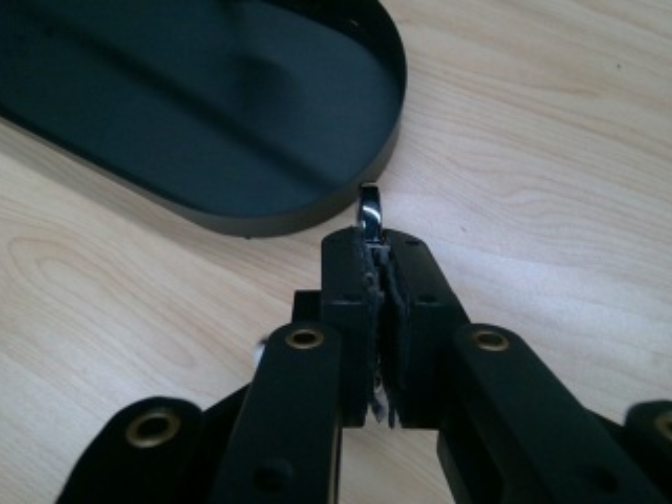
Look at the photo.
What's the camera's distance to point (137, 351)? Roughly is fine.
About 22cm
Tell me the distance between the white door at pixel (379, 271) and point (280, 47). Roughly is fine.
I don't see a white door.
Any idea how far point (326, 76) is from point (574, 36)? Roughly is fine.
About 14cm
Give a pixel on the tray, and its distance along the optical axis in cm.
(183, 108), 26cm
